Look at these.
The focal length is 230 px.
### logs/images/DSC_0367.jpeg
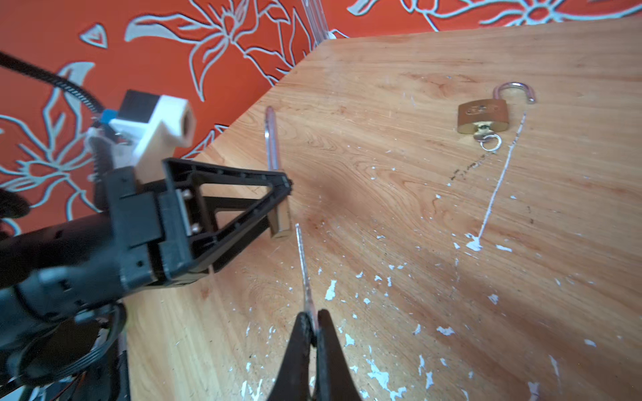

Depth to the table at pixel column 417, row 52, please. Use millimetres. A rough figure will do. 432
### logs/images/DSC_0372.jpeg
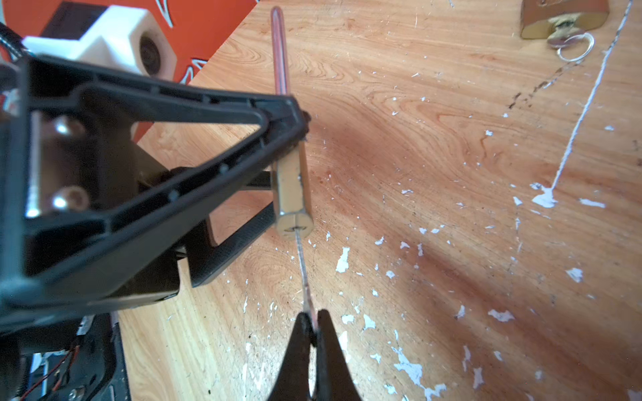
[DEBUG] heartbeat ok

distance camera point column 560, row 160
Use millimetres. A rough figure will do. 151
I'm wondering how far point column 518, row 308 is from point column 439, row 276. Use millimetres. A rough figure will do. 42
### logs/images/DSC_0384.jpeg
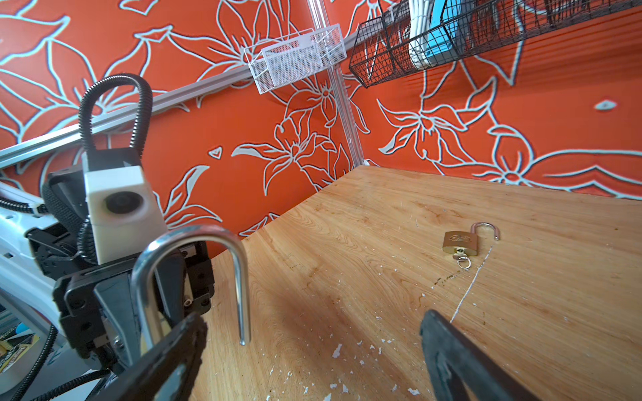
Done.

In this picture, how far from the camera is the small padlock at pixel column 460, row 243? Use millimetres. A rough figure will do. 377
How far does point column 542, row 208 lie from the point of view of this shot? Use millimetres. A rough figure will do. 395
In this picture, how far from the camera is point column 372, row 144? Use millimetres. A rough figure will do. 840
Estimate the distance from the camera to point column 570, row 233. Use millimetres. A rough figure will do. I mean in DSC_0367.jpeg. 182
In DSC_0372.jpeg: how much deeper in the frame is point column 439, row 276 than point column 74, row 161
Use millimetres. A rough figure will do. 91
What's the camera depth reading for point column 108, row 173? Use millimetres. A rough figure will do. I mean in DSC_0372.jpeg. 67
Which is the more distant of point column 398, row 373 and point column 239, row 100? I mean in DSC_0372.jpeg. point column 398, row 373
